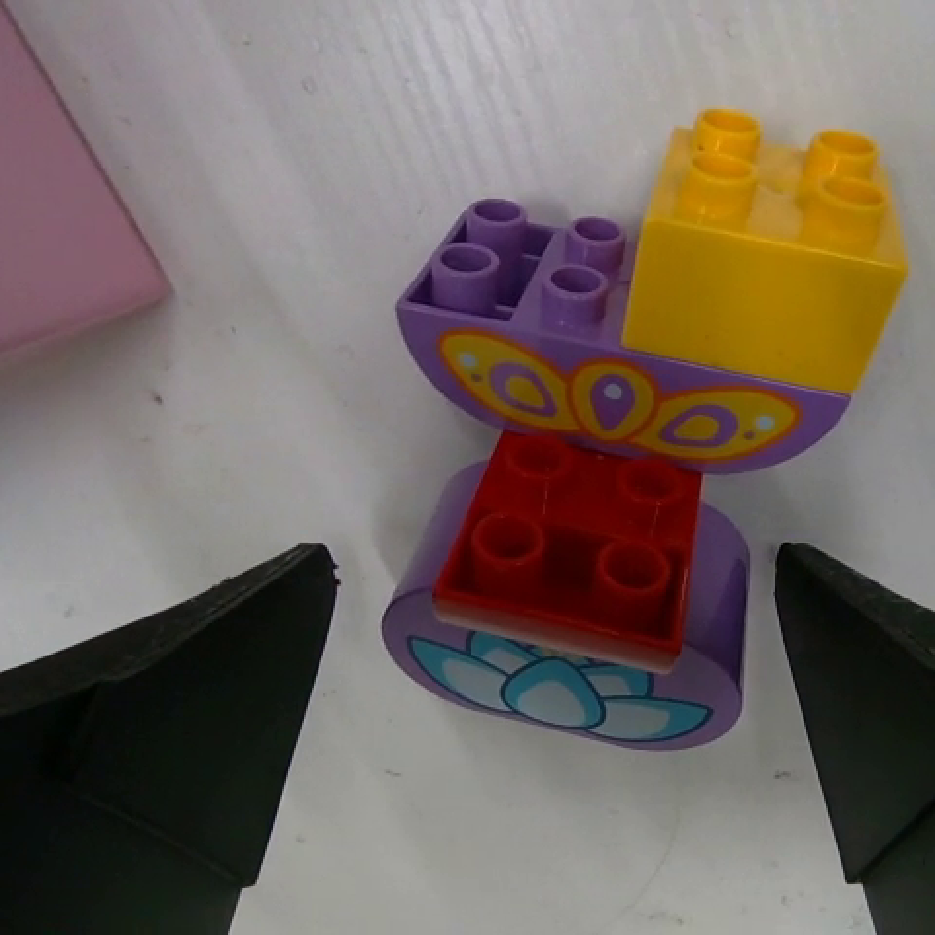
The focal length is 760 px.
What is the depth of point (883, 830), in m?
0.10
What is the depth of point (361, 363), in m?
0.15
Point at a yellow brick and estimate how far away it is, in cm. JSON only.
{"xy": [770, 273], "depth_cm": 9.1}
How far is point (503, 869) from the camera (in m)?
0.21
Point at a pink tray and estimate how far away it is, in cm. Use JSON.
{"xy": [51, 258], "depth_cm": 12.5}
